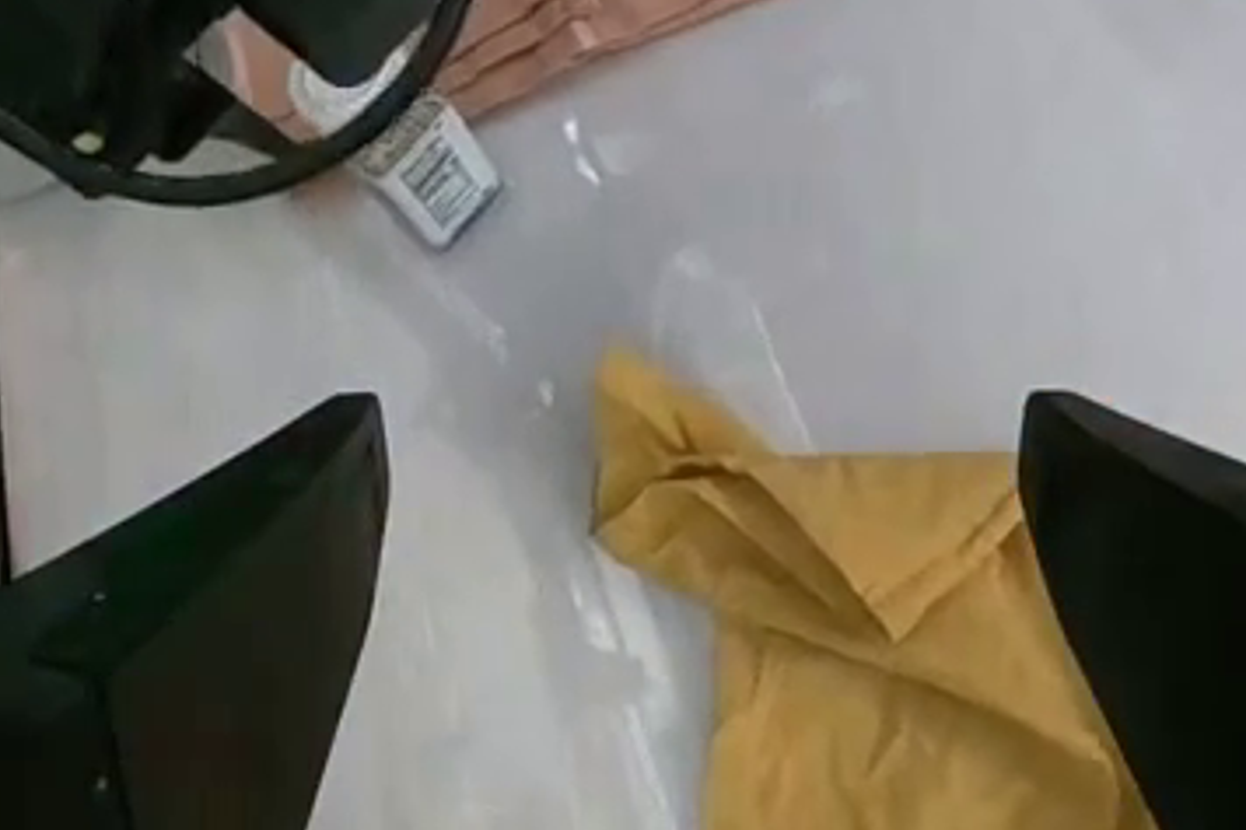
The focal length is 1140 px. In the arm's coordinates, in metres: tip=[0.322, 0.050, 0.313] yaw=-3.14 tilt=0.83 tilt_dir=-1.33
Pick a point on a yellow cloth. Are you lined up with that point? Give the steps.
Yellow cloth: pixel (911, 733)
Spot straight below the gripper: (867, 689)
Error right in the picture ≈ 0.013 m
Error up in the picture ≈ -0.014 m
Picture right, in the arm's axes = (cos(yaw), sin(yaw)) = (cos(-3.14), sin(-3.14)) = (-1.000, -0.002)
Picture up, in the arm's axes = (-sin(yaw), cos(yaw)) = (0.002, -1.000)
Move = error right × picture right + error up × picture up = 0.013 × (-1.000, -0.002) + (-0.014) × (0.002, -1.000) = (-0.013, 0.014) m
New position = tip + move = (0.322, 0.050) + (-0.013, 0.014) = (0.309, 0.064) m
Distance to move = √((-0.013)² + 0.014²) = 0.019 m
Lined up (within 0.02 m)? 0.019 < 0.02, so yes
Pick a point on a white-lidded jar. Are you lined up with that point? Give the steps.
White-lidded jar: pixel (428, 169)
Spot straight below the gripper: (867, 689)
Error right in the picture ≈ -0.157 m
Error up in the picture ≈ 0.198 m
Picture right, in the arm's axes = (cos(yaw), sin(yaw)) = (cos(-3.14), sin(-3.14)) = (-1.000, -0.002)
Picture up, in the arm's axes = (-sin(yaw), cos(yaw)) = (0.002, -1.000)
Move = error right × picture right + error up × picture up = -0.157 × (-1.000, -0.002) + 0.198 × (0.002, -1.000) = (0.157, -0.198) m
New position = tip + move = (0.322, 0.050) + (0.157, -0.198) = (0.479, -0.148) m
Distance to move = √(0.157² + (-0.198)²) = 0.253 m
Lined up (within 0.02 m)? 0.253 ≥ 0.02, so no
